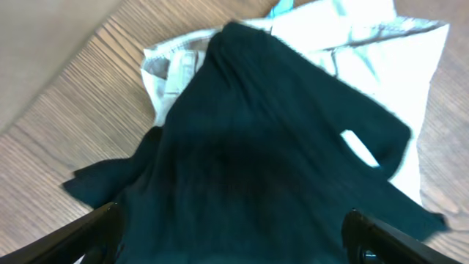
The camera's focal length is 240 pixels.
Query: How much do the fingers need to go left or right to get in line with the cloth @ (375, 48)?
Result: right 112 millimeters
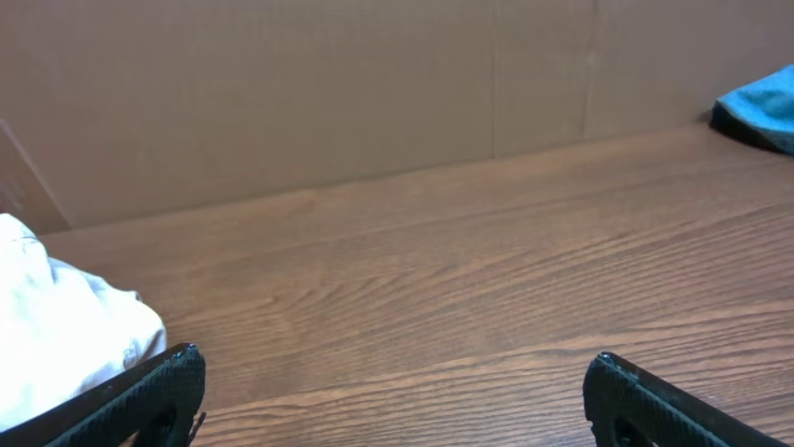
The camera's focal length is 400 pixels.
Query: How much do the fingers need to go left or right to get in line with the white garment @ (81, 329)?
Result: left 204 millimeters
